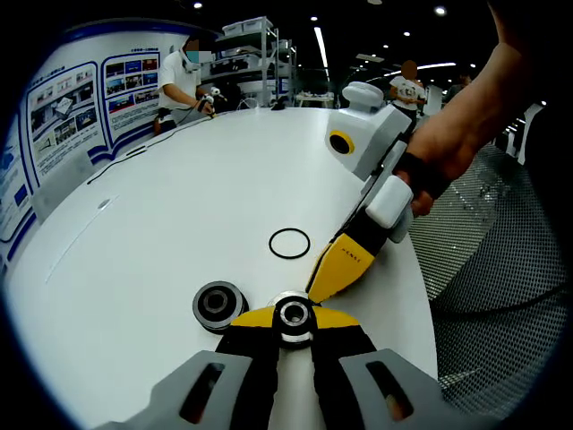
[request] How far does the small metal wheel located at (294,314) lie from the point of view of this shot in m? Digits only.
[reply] 0.123
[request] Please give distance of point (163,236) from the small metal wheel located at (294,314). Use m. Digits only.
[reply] 0.193
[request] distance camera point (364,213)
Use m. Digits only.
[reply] 0.120
